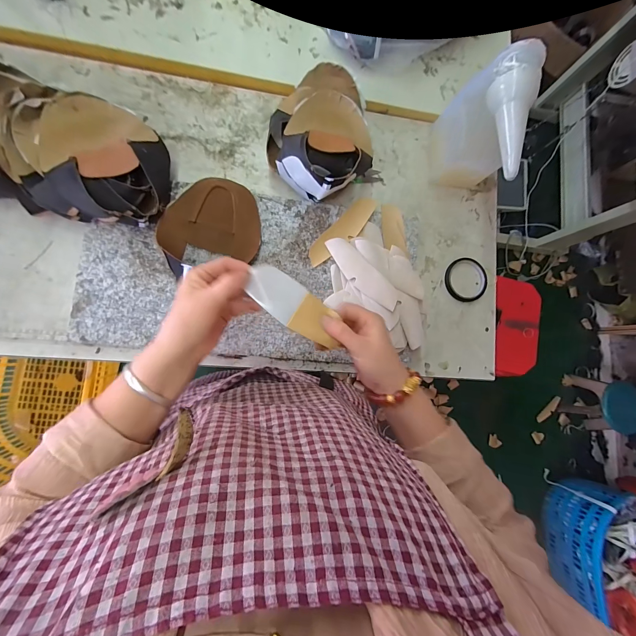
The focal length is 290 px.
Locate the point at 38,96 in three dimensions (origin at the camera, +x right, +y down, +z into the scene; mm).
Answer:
(-431, -342, 447)

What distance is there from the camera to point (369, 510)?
17.0cm

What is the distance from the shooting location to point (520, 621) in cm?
15.2

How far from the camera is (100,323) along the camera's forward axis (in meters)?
0.482

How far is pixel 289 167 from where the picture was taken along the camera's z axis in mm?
498

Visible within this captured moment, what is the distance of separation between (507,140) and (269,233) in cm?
41.3

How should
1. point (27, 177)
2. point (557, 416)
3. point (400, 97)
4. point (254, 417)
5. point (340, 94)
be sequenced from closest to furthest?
point (254, 417)
point (27, 177)
point (340, 94)
point (400, 97)
point (557, 416)

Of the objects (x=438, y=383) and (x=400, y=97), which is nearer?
(x=400, y=97)

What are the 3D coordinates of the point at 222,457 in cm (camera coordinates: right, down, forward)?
(-6.0, 8.8, 18.3)

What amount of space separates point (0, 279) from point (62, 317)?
0.125 m

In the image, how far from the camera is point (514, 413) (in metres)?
1.499

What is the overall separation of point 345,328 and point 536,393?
1.563 metres

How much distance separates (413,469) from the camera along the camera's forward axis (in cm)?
24.7

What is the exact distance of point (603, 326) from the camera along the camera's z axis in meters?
1.454

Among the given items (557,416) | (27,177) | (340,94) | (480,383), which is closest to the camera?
(27,177)

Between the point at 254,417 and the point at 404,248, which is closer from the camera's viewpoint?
the point at 254,417

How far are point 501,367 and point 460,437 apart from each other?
0.705m

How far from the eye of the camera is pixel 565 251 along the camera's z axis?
1.496 metres

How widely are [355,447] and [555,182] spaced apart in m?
1.759

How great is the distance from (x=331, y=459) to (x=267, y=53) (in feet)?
2.401

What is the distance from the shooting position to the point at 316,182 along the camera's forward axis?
482 millimetres

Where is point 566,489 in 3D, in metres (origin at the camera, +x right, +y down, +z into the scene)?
(1.107, 0.762, 1.290)
